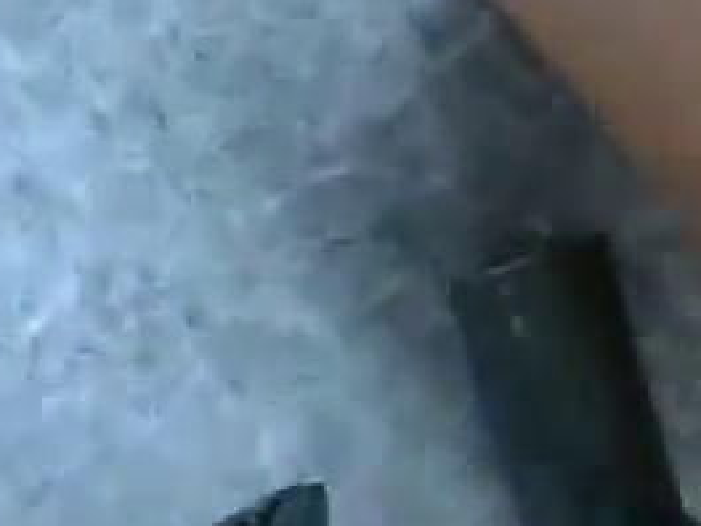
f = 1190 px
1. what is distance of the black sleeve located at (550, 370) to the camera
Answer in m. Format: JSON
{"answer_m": 0.136}
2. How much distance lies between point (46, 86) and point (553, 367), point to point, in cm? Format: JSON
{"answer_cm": 7.1}
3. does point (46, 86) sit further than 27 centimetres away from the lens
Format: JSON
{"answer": false}
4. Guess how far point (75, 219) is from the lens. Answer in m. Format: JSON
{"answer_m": 0.151}
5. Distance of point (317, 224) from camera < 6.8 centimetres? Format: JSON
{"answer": false}
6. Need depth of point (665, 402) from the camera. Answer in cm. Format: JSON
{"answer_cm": 14.4}
